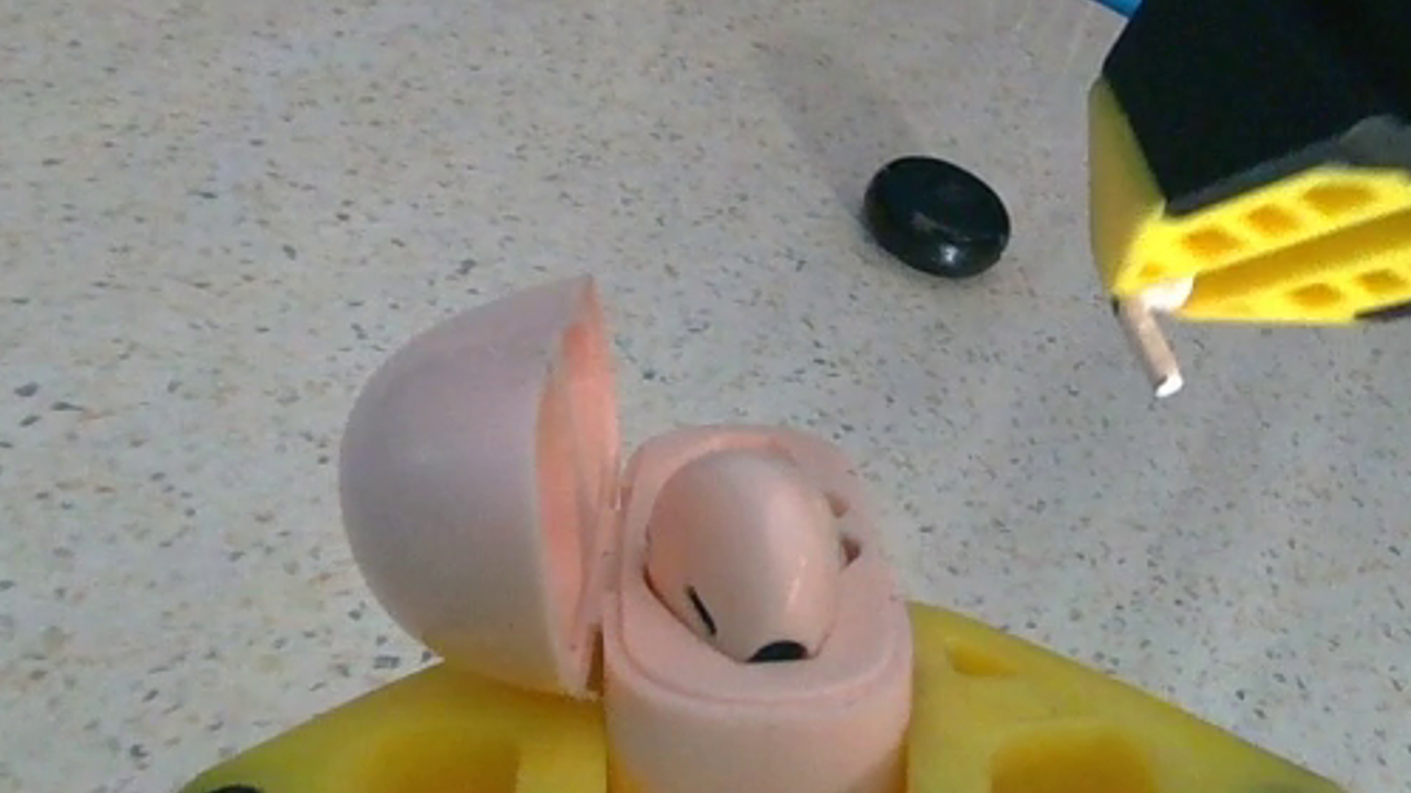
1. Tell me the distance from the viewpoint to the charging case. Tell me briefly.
Maybe 6.2 centimeters.
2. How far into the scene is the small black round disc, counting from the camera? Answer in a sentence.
I'd say 35.1 centimeters.
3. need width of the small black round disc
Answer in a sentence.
It's about 4.8 centimeters across.
